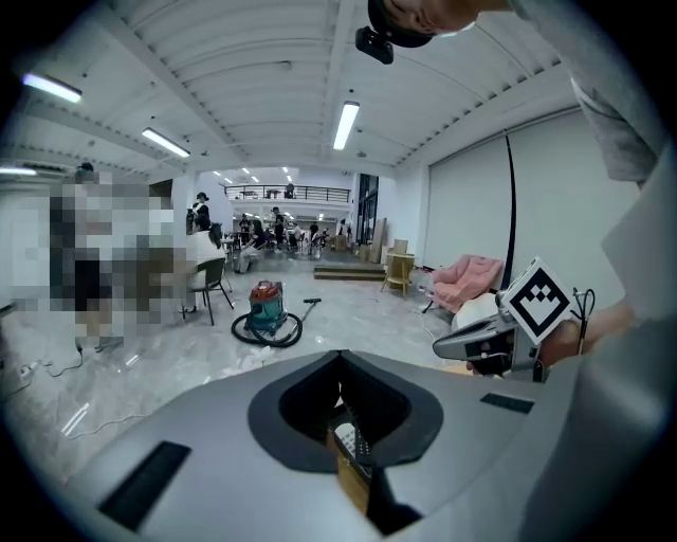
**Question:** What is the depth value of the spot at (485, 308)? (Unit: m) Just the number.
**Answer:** 1.287

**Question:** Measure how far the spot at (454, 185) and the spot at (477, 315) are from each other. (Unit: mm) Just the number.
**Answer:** 2191

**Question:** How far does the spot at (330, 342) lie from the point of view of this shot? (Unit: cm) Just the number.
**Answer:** 138.2

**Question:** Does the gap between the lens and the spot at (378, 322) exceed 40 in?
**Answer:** yes

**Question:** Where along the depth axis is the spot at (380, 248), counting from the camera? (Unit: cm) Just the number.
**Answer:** 434.7

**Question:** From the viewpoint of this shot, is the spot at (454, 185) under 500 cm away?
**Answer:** yes

